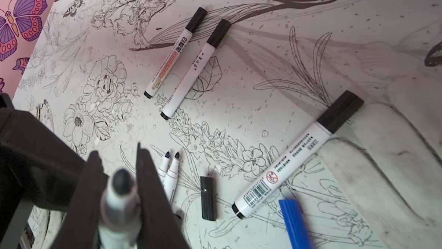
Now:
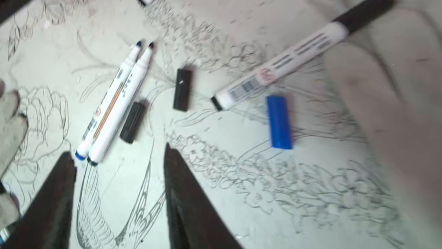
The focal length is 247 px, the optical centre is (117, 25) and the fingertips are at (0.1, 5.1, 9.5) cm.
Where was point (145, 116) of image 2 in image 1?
[183, 228]
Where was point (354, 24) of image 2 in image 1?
[334, 123]
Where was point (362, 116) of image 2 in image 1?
[369, 216]
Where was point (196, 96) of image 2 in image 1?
[222, 203]
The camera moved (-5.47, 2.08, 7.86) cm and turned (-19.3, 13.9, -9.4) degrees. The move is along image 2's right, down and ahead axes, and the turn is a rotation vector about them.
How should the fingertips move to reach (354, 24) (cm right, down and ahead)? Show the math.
In image 1: (334, 123)
Lens distortion: small
Without the rotation = (334, 123) rotated by (19.3, -13.9, 9.4) degrees = (225, 50)
Disparity in x = 225 - 354 = -129 px
Pixels from centre = 225 - 117 = 108 px
Depth = (focal length * move right - pixels from centre * move ahead) / disparity = (247 * (-5.47) - 108 * 7.86) / (-129) = (-1351.09 - 848.88) / (-129) = -2199.97 / (-129) = 17.1 cm
Right of the camera = (x - centre x) * depth / focal length = (354 - 117) * 17.1 / 247 = 16.4 cm
Down from the camera = (y - centre y) * depth / focal length = (24 - 25) * 17.1 / 247 = -0.1 cm
From the fingertips = (right, down, depth) - fingertips = (16.4, -0.1, 17.1) - (0.1, 5.1, 9.5) = (16.3, -5.2, 7.6) cm
Between the fingers? no
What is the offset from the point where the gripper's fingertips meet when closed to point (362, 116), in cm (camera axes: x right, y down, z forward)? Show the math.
In image 1: (369, 216)
Lens distortion: small
Without the rotation = (369, 216) rotated by (19.3, -13.9, 9.4) degrees = (224, 111)
Disparity in x = 224 - 362 = -138 px
Pixels from centre = 224 - 117 = 107 px
Depth = (focal length * move right - pixels from centre * move ahead) / disparity = (247 * (-5.47) - 107 * 7.86) / (-138) = (-1351.09 - 841.02) / (-138) = -2192.11 / (-138) = 15.9 cm
Right of the camera ≈ 15.8 cm
Down from the camera ≈ 5.5 cm
From the fingertips = (right, down, depth) - fingertips = (15.8, 5.5, 15.9) - (0.1, 5.1, 9.5) = (15.7, 0.4, 6.4) cm
Between the fingers? no
